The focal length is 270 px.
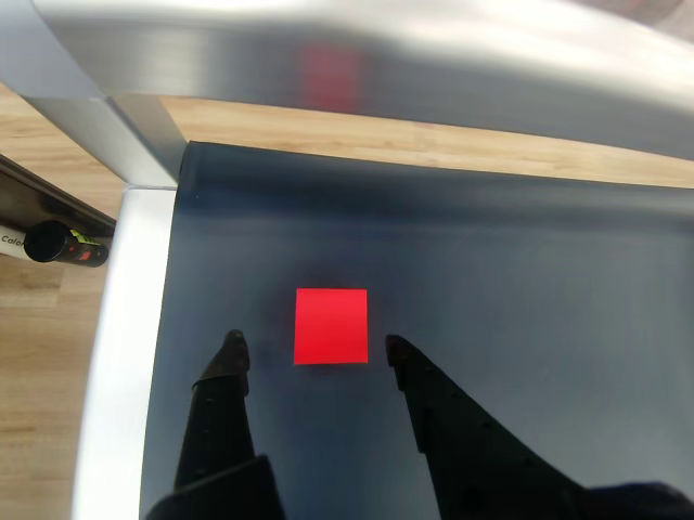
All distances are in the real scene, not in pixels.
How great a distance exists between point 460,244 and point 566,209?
0.087m

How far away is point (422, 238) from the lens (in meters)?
0.159

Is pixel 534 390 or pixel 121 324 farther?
pixel 534 390

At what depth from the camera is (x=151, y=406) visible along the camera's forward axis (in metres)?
0.120

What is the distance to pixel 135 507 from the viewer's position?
4.39 inches

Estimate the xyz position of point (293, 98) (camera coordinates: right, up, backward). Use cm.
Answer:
(-1.5, 5.3, -8.7)

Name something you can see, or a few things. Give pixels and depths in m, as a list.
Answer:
- red cube (332, 326): 0.109 m

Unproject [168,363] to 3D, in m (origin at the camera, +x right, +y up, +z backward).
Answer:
(-0.080, -0.049, -0.125)

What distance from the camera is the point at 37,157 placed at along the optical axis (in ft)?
3.021

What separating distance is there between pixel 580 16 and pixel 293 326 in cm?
15.4

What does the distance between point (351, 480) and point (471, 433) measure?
0.086 m

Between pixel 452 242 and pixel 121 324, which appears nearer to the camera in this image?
pixel 121 324

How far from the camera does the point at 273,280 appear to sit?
140mm

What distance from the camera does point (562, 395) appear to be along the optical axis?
15.2cm

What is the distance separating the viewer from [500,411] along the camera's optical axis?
144 mm

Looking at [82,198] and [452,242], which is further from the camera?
[82,198]

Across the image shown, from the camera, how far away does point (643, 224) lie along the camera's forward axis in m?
0.189

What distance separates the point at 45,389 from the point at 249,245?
1.070 m
